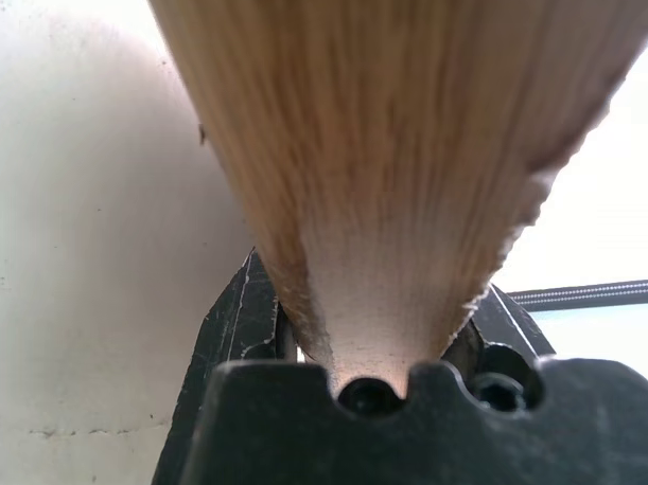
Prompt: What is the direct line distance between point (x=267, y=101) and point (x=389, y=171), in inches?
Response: 0.6 in

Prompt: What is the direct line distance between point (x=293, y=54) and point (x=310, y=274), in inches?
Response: 1.2 in

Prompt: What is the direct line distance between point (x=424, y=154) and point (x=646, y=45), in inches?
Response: 0.9 in

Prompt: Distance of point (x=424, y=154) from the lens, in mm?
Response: 48 mm

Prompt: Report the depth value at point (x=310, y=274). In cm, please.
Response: 6.0 cm

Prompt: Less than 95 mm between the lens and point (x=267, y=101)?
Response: yes

